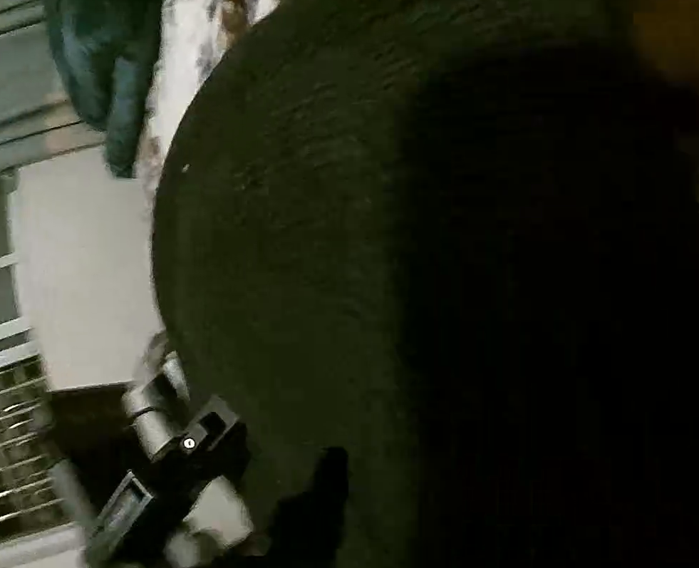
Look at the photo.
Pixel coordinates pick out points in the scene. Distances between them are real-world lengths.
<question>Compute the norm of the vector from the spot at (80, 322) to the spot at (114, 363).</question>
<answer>approximately 0.19 m</answer>
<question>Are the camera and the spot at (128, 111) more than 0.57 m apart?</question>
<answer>yes</answer>
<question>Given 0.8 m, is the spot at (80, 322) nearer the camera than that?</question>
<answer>no</answer>
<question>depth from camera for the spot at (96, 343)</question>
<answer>approximately 1.33 m</answer>
